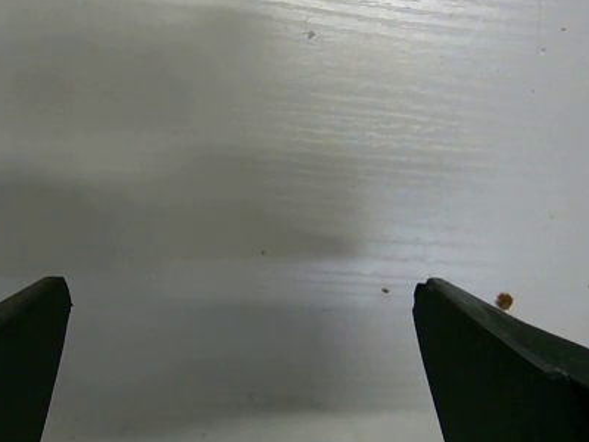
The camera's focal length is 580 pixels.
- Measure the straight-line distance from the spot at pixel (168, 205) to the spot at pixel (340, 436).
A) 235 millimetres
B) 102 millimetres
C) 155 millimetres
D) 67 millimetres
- B
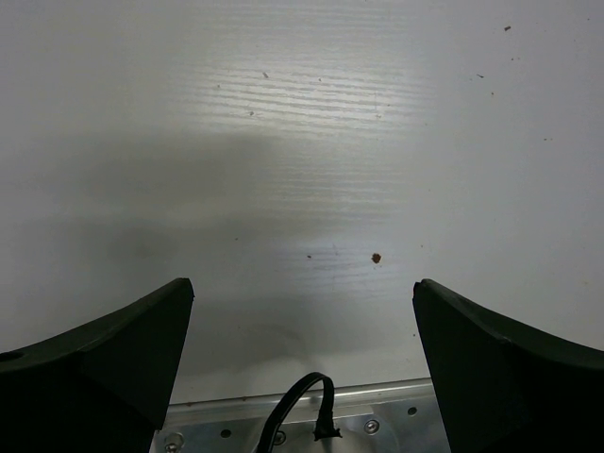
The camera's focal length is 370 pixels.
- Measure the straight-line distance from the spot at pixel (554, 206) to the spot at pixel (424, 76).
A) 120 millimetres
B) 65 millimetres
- A
